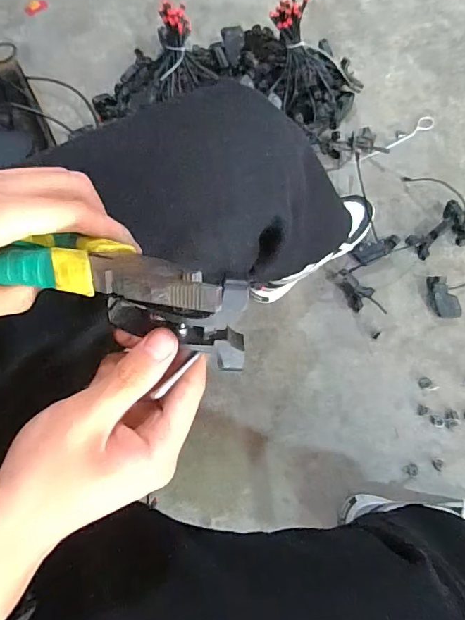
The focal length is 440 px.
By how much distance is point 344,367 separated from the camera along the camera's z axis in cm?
75.4

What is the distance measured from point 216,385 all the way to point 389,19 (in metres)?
0.871

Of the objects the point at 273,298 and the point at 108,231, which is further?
the point at 273,298

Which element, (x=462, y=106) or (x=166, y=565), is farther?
(x=462, y=106)

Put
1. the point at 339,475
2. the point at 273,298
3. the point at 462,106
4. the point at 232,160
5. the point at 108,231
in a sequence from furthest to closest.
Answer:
the point at 462,106 → the point at 273,298 → the point at 339,475 → the point at 232,160 → the point at 108,231

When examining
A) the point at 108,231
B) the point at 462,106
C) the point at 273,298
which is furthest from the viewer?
the point at 462,106

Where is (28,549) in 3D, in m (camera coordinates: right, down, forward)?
(-0.095, 0.112, 0.215)

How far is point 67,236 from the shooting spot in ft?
0.771

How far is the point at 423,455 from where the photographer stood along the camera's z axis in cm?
71.6

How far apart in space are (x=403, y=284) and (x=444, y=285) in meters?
0.073

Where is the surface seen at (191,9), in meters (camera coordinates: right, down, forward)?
(-0.093, -0.690, 0.993)

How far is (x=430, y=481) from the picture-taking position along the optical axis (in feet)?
2.302

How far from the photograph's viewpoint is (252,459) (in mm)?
725

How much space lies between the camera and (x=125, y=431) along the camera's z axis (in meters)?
0.217

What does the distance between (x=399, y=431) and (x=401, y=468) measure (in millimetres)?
57

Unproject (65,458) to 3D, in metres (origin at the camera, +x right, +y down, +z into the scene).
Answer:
(-0.075, 0.066, 0.204)

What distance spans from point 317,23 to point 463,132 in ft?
1.338

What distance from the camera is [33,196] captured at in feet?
0.714

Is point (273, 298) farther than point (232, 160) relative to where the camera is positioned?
Yes

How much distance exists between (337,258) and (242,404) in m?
0.311

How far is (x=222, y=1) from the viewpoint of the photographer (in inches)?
38.75

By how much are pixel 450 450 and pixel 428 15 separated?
90.7 cm

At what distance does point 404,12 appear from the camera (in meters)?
0.934
